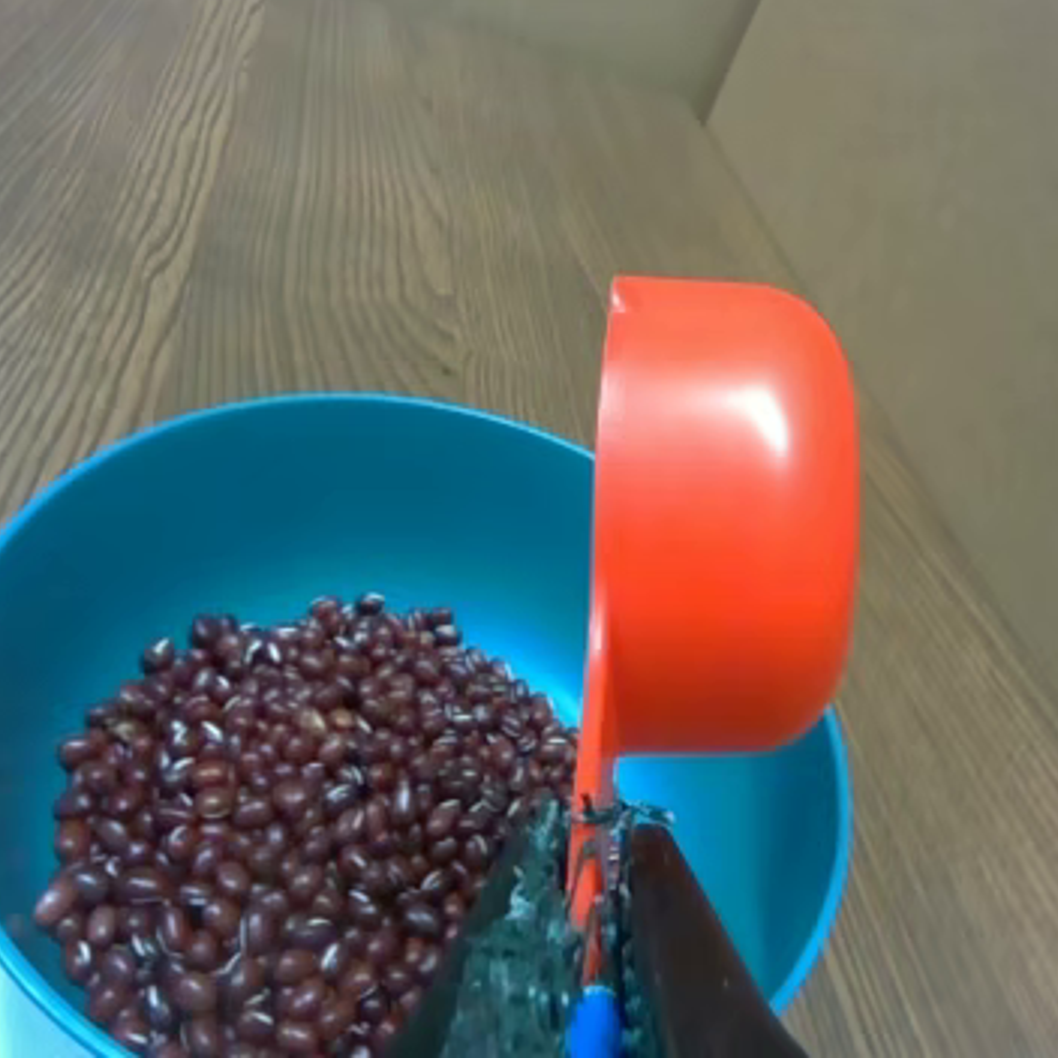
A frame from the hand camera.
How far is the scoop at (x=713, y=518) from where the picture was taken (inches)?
The depth is 4.0 in.
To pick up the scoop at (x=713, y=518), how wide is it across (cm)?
I'd estimate 2.9 cm.
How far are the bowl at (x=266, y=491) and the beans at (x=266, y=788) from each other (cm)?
The distance is about 7.1 cm.
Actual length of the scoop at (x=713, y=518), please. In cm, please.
Around 5.4 cm, longest side.
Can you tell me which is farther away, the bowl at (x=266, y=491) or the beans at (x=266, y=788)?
The bowl.
